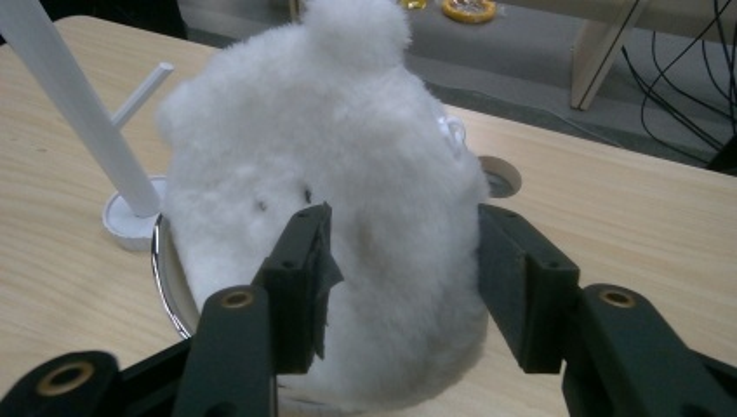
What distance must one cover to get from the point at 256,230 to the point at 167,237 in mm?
47

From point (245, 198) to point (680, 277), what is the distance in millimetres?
290

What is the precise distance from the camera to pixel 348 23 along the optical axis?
113 millimetres

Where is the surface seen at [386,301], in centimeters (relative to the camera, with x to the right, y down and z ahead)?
(0.5, 2.4, 9.7)

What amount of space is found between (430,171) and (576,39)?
210.4 cm

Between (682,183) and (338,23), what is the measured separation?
34.2cm

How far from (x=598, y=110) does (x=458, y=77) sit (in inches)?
22.05

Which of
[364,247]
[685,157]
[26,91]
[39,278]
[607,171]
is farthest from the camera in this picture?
[685,157]

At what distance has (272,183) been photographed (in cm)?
13.7

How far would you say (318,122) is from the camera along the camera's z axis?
0.400ft

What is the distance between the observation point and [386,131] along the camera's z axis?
4.42 inches

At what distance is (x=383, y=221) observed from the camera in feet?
0.343

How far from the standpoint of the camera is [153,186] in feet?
0.888

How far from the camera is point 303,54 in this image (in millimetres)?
120

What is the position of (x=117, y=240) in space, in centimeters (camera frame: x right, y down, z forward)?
(-16.9, 2.2, 25.3)

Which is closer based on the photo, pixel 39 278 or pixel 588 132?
pixel 39 278

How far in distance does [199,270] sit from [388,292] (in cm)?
9.7

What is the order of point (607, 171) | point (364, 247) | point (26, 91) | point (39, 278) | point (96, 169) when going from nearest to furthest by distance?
1. point (364, 247)
2. point (39, 278)
3. point (96, 169)
4. point (607, 171)
5. point (26, 91)

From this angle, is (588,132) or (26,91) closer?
(26,91)

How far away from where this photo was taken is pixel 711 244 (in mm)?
277

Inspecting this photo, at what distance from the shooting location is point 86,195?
285 mm

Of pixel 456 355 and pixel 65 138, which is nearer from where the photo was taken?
pixel 456 355

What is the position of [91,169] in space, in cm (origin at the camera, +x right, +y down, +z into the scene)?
(-22.3, -3.1, 30.2)
